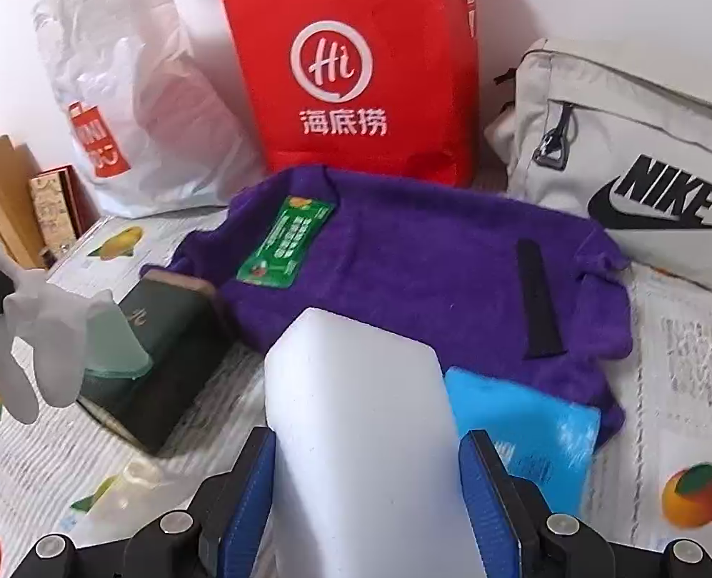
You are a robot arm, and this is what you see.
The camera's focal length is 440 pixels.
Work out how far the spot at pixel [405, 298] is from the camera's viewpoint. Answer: 345 millimetres.
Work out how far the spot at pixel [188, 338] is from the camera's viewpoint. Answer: 285 millimetres.
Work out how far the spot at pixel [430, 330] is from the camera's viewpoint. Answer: 317 millimetres.
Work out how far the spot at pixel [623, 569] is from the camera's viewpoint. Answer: 60 millimetres.
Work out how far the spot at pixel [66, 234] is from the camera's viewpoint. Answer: 805 millimetres.
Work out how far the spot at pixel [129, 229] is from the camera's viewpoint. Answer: 512 millimetres.
